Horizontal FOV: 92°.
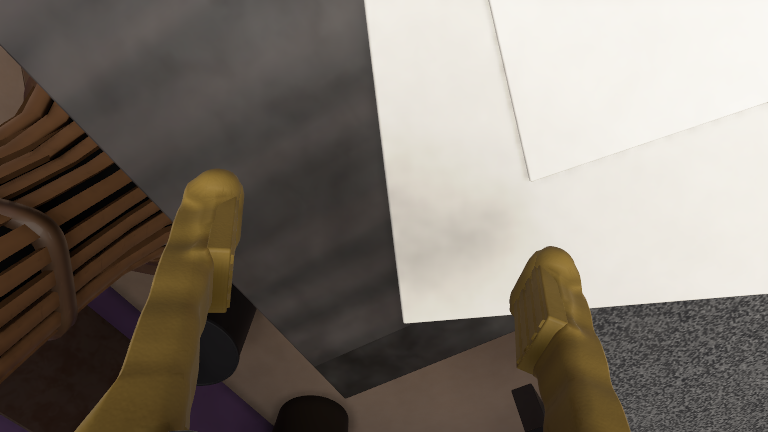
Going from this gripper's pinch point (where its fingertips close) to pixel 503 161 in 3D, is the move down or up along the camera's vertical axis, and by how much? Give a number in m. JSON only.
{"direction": "up", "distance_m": 0.035}

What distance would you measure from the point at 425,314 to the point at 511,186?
0.293 ft

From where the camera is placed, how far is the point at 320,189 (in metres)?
0.18

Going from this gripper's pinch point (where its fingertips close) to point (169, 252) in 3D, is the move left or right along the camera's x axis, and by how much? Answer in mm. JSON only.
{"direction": "left", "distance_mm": 52}

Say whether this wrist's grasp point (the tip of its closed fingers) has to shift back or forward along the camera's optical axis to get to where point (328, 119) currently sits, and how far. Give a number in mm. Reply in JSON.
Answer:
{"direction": "forward", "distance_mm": 33}

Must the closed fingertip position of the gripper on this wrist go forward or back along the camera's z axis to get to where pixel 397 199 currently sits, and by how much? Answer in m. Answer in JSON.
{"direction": "forward", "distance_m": 0.048}

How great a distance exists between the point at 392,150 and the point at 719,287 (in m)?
0.20

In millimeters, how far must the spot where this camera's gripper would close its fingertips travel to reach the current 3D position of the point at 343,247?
69

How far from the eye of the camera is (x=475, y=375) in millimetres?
1377

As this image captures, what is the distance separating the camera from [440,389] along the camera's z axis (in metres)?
1.41

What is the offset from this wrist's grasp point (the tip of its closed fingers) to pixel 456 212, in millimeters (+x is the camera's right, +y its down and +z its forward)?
(35, -11, 51)

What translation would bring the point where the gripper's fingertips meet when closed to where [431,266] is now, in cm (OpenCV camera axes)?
(2.5, 1.8, 6.6)

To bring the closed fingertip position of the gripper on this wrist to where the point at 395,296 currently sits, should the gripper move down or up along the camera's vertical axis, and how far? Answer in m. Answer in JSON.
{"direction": "down", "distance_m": 0.037}

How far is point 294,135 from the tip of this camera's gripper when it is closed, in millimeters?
73

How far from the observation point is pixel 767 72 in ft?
0.50

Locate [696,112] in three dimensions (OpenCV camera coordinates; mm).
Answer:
(135, -45, 161)

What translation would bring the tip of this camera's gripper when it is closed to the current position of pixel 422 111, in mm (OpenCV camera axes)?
(16, -55, 28)

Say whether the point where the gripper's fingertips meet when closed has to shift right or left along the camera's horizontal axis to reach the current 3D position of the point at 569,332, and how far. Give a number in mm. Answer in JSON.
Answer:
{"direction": "right", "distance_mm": 49}

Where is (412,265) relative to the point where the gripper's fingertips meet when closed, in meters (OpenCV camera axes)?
(0.014, 0.017, 0.066)
